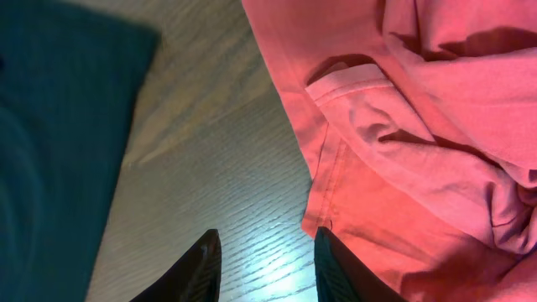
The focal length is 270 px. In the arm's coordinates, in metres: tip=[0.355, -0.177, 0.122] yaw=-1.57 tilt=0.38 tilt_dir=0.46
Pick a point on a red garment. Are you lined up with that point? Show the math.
Red garment: pixel (375, 109)
Spot straight below the gripper: (294, 178)
Offset right in the picture ≈ 0.056 m
Offset up in the picture ≈ 0.054 m
Picture right, in the arm's axes = (cos(yaw), sin(yaw)) = (cos(-1.57), sin(-1.57)) = (0.001, -1.000)
Picture up, in the arm's axes = (-sin(yaw), cos(yaw)) = (1.000, 0.001)
Move = offset right · picture right + offset up · picture up = 0.056 · (0.001, -1.000) + 0.054 · (1.000, 0.001) = (0.054, -0.056) m
New position = tip + move = (0.355, -0.177) + (0.054, -0.056) = (0.409, -0.233) m
Distance to move = √(0.054² + (-0.056)²) = 0.078 m
Lined up (within 0.02 m)? 0.078 ≥ 0.02, so no
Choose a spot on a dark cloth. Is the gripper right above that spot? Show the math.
Dark cloth: pixel (77, 54)
Spot straight below the gripper: (294, 178)
Offset right in the picture ≈ -0.200 m
Offset up in the picture ≈ 0.108 m
Picture right, in the arm's axes = (cos(yaw), sin(yaw)) = (cos(-1.57), sin(-1.57)) = (0.001, -1.000)
Picture up, in the arm's axes = (-sin(yaw), cos(yaw)) = (1.000, 0.001)
Move = offset right · picture right + offset up · picture up = -0.200 · (0.001, -1.000) + 0.108 · (1.000, 0.001) = (0.108, 0.200) m
New position = tip + move = (0.355, -0.177) + (0.108, 0.200) = (0.463, 0.023) m
Distance to move = √(0.108² + 0.200²) = 0.227 m
Lined up (within 0.02 m)? 0.227 ≥ 0.02, so no
